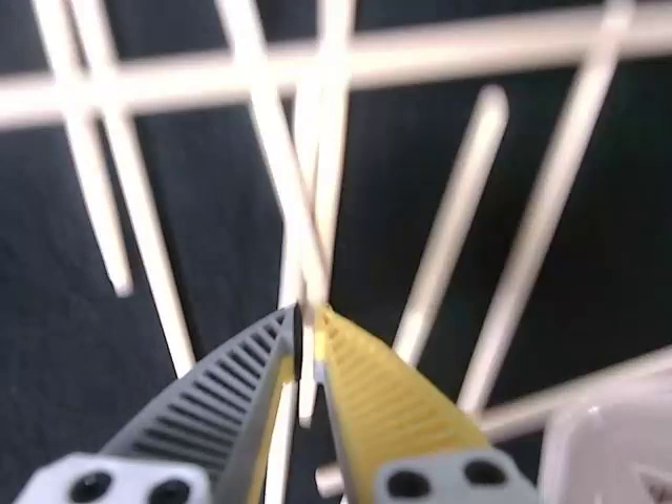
Distance, the spot at (144,454) to the spot at (267,296)? Give it in centimetres. -> Approx. 4.9 cm
Camera distance of the spot at (53,402)? Give it in centimetres. -> Approx. 13.7 cm
How far does the spot at (237,392) lie from the point of view of this shot? Give it in centimetres. -> Approx. 9.6 cm
Give me the range from the camera to the spot at (534,91). Give it in centimetres. -> Approx. 10.0 cm
Looking at this photo, is the spot at (144,454) farther from the camera than the spot at (19,124)? -> No
